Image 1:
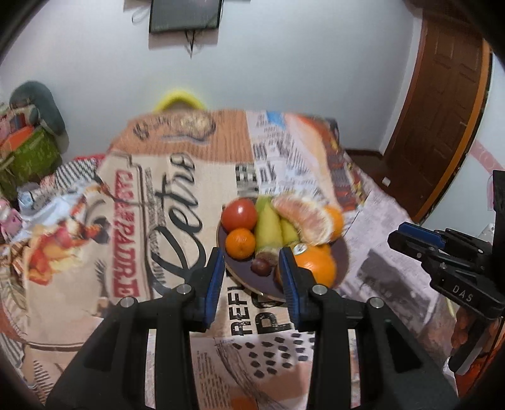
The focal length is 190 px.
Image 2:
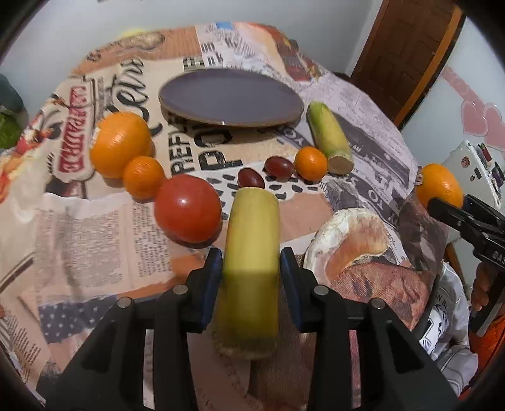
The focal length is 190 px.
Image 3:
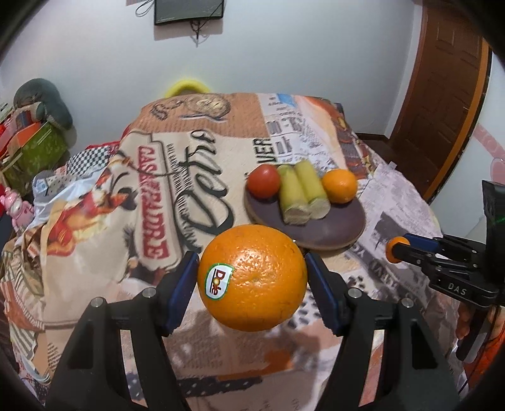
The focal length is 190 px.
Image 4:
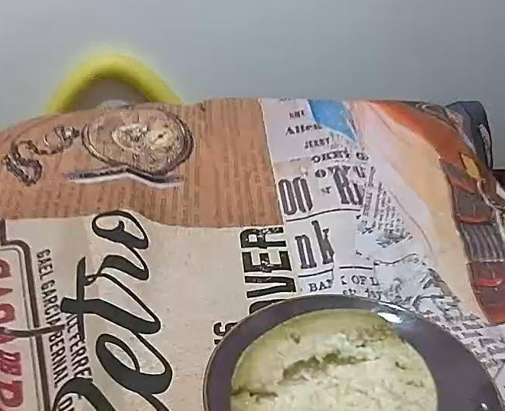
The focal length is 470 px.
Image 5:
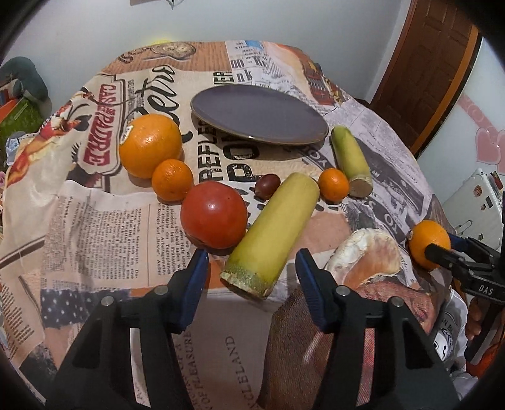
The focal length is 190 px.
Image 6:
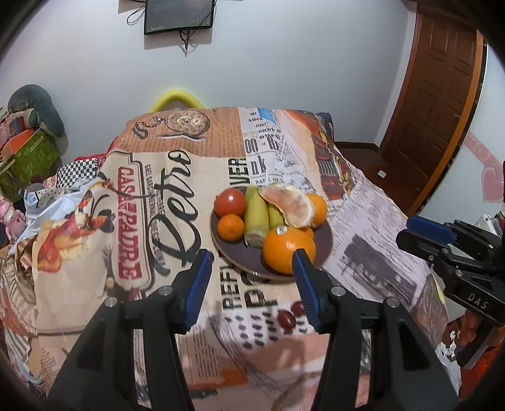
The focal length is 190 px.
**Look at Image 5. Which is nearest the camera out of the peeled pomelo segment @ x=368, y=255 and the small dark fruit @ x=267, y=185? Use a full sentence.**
For the peeled pomelo segment @ x=368, y=255 versus the small dark fruit @ x=267, y=185, closer to the camera is the peeled pomelo segment.

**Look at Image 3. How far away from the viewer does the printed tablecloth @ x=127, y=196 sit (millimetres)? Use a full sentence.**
Along the camera's viewing axis, the printed tablecloth @ x=127, y=196 is 250 millimetres out.

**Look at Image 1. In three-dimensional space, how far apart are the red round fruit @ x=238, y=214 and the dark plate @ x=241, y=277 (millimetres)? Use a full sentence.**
The real-world distance between the red round fruit @ x=238, y=214 and the dark plate @ x=241, y=277 is approximately 79 millimetres.

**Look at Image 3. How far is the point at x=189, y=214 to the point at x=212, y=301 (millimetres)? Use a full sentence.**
The 3D distance between the point at x=189, y=214 and the point at x=212, y=301 comes to 181 millimetres.

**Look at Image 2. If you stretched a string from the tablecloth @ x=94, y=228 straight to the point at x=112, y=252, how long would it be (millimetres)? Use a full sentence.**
The tablecloth @ x=94, y=228 and the point at x=112, y=252 sit about 33 millimetres from each other.

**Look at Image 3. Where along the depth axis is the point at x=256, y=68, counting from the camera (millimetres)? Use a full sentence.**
The distance from the camera to the point at x=256, y=68 is 1043 millimetres.

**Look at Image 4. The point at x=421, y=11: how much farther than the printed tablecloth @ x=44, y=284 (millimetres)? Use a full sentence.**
How much farther the point at x=421, y=11 is than the printed tablecloth @ x=44, y=284 from the camera: 938 millimetres.

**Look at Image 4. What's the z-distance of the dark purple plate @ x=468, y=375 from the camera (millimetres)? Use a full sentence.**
Measured from the camera, the dark purple plate @ x=468, y=375 is 282 millimetres away.

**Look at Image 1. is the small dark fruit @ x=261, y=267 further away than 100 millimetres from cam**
Yes

